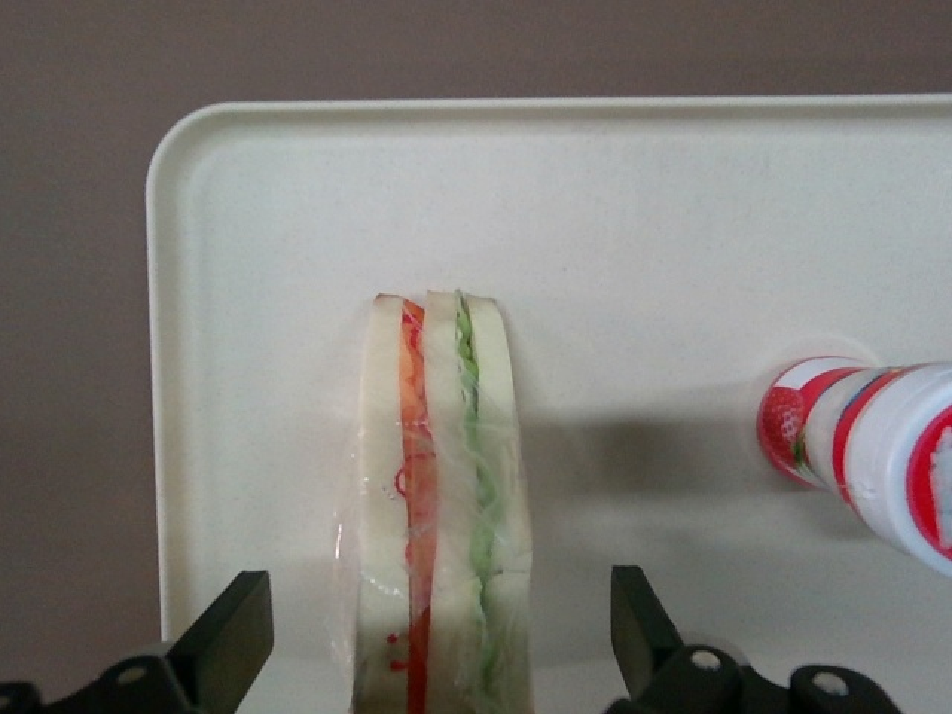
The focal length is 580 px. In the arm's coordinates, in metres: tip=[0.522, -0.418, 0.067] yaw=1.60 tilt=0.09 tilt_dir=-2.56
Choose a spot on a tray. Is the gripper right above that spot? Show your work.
Tray: at (670, 249)
Spot straight below the gripper: (437, 550)
Gap right in the image: about 0.082 m
Gap up in the image: about 0.091 m
Image right, in the arm's axes = (cos(yaw), sin(yaw)) = (cos(1.60), sin(1.60)) = (-0.029, 1.000)
Image up, in the arm's axes = (-sin(yaw), cos(yaw)) = (-1.000, -0.029)
Move = gap right * image right + gap up * image up = 0.082 * (-0.029, 1.000) + 0.091 * (-1.000, -0.029) = (-0.093, 0.079) m
Goal = tip + move = (0.522, -0.418) + (-0.093, 0.079) = (0.429, -0.339) m
Distance to move = sqrt((-0.093)^2 + 0.079^2) = 0.122 m
Lined up (within 0.02 m)? 0.122 >= 0.02, so no
